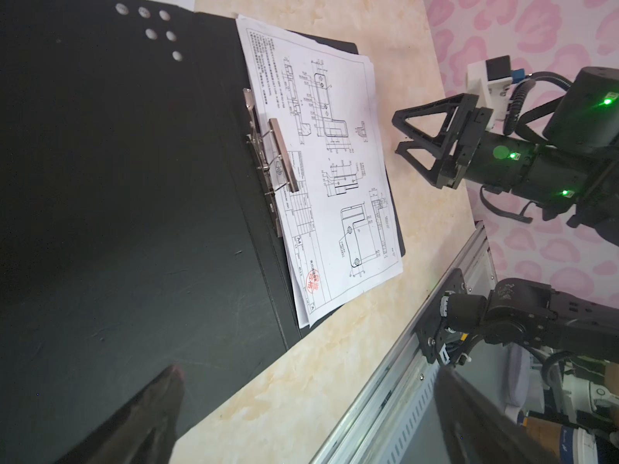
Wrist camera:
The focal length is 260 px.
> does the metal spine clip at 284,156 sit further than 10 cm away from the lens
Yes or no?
yes
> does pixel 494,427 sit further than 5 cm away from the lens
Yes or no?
yes
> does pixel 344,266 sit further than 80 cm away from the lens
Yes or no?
no
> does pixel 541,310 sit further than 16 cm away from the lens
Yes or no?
yes
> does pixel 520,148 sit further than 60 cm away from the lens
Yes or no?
no
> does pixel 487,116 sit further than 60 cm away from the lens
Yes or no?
no
